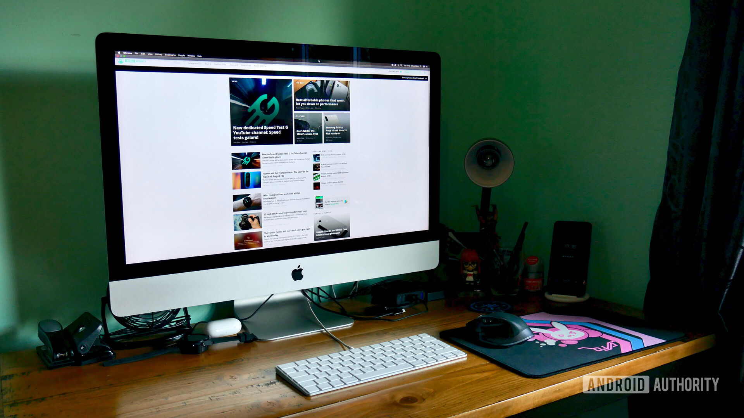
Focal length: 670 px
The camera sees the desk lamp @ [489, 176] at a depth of 149.5 centimeters.
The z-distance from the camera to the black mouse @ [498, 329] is 115.9 centimeters.
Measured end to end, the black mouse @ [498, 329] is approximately 11.0 centimeters.
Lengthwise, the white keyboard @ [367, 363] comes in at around 30.0 centimeters.
